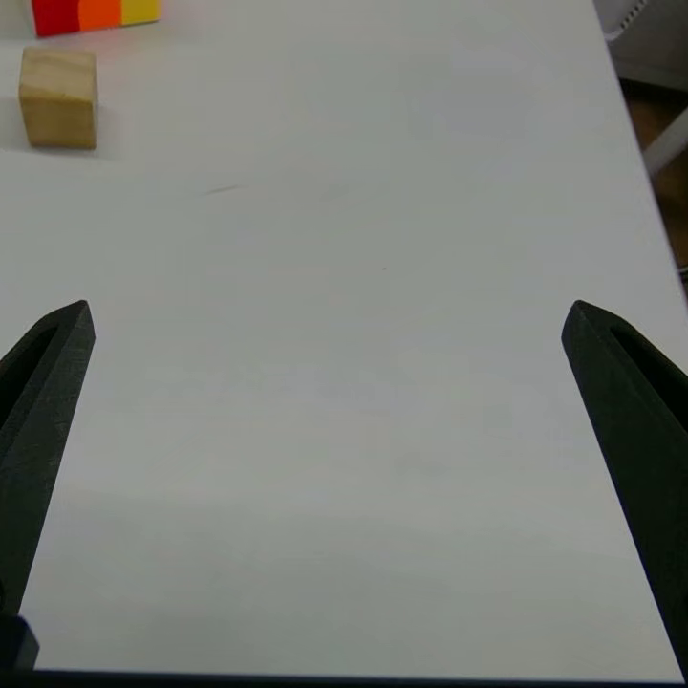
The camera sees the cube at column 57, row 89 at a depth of 23.4 centimetres.
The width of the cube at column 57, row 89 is 2.9 centimetres.
